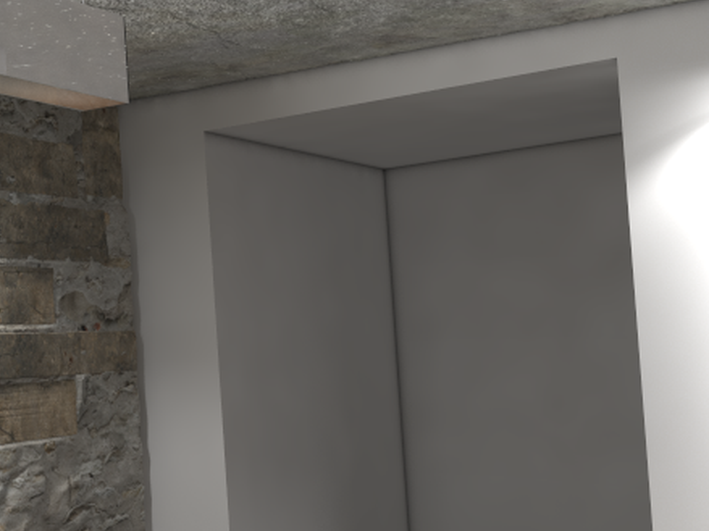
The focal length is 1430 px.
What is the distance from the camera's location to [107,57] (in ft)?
5.86

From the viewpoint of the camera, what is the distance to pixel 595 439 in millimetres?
5277

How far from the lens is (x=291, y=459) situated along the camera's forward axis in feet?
15.6

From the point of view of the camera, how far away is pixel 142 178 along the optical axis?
4528 mm

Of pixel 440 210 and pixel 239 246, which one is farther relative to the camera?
pixel 440 210

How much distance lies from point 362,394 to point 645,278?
170cm

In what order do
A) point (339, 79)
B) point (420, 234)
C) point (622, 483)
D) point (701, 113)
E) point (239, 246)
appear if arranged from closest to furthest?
point (701, 113) < point (339, 79) < point (239, 246) < point (622, 483) < point (420, 234)

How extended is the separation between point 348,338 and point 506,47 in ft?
5.10

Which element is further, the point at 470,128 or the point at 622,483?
the point at 622,483

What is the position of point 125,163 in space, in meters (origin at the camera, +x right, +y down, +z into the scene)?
(-0.73, -0.33, 4.55)

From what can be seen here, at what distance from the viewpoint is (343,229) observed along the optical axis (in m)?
5.28

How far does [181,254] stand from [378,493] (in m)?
1.41

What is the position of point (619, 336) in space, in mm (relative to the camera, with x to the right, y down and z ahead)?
(954, 259, 5252)

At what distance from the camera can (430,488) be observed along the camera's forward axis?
555cm

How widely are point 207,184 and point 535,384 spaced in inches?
64.3

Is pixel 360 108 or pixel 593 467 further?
pixel 593 467

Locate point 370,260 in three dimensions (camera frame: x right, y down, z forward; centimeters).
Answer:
(6, -2, 548)

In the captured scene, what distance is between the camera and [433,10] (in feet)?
12.1

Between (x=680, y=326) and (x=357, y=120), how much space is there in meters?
1.25

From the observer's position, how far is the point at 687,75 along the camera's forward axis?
3.81 metres

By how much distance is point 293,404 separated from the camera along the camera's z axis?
480cm

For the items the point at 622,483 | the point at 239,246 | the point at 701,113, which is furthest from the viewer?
the point at 622,483

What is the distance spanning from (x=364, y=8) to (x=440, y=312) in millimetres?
2134
